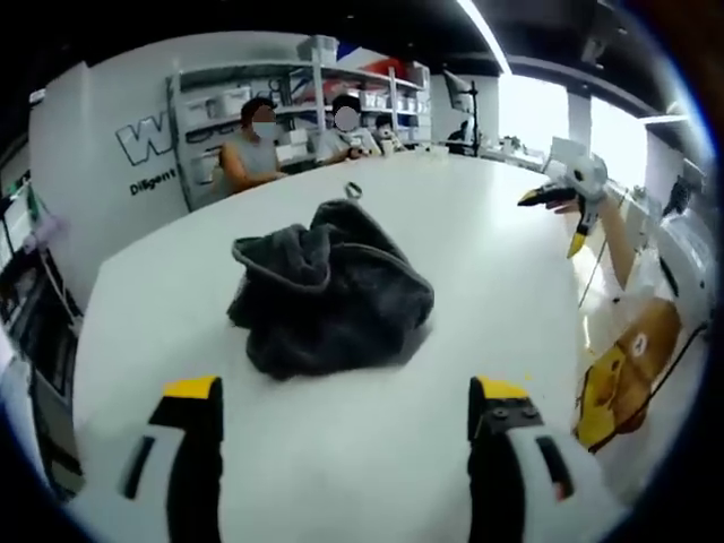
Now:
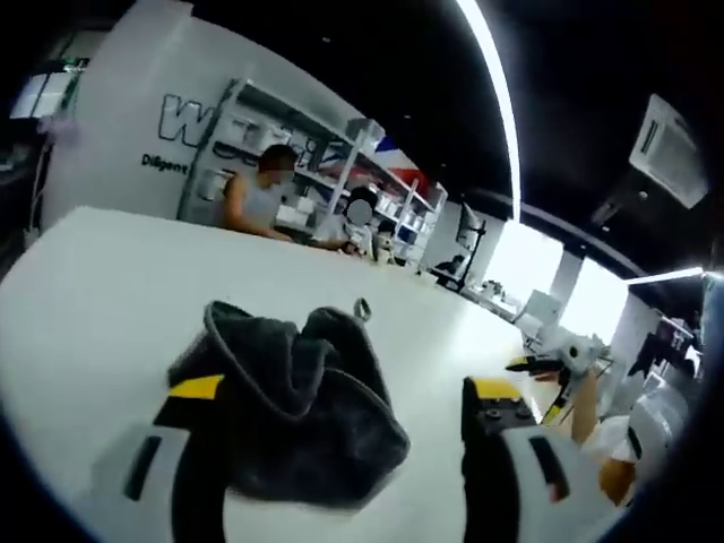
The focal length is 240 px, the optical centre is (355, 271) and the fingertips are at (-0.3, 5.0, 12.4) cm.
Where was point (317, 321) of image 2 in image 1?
[320, 216]
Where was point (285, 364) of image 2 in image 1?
[297, 251]
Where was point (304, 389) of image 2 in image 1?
[318, 262]
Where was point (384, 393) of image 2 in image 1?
[394, 250]
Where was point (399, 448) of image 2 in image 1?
[422, 293]
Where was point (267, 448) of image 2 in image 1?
[309, 327]
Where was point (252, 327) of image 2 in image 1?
[269, 242]
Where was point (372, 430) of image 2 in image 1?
[391, 285]
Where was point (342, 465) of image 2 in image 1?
[373, 326]
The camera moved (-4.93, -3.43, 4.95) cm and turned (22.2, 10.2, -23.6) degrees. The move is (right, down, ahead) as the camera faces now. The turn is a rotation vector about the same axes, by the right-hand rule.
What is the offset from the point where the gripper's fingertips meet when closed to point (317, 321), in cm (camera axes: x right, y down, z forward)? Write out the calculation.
Same point in image 1: (320, 216)
Lens distortion: small
Without the rotation = (320, 216) rotated by (-22.2, -10.2, 23.6) degrees = (283, 289)
Parallax in x = 283 − 317 = -34 px
Pixels from centre = 283 − 355 = -72 px
Depth = (focal length × move right − pixels from centre × move ahead) / parallax = (240 × (-4.93) − (-72) × 4.95) / (-34) = (-1183.2 − (-356.4)) / (-34) = -826.8 / (-34) = 24.3 cm
Right of the camera ≈ -3.9 cm
Down from the camera ≈ 5.2 cm
Offset = (right, down, depth) − fingertips = (-3.9, 5.2, 24.3) − (-0.3, 5.0, 12.4) = (-3.6, 0.2, 11.9) cm
Would the fingertips close on that exact spot? no
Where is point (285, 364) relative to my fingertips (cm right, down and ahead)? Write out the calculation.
Same point in image 1: (297, 251)
Lens distortion: too large to triangulate
Estimated depth ≈ 16.3 cm
Right of the camera ≈ -5.2 cm
Down from the camera ≈ 6.9 cm
Offset = (right, down, depth) − fingertips = (-5.2, 6.9, 16.3) − (-0.3, 5.0, 12.4) = (-4.9, 1.9, 3.9) cm
Would the fingertips close on that exact spot? no
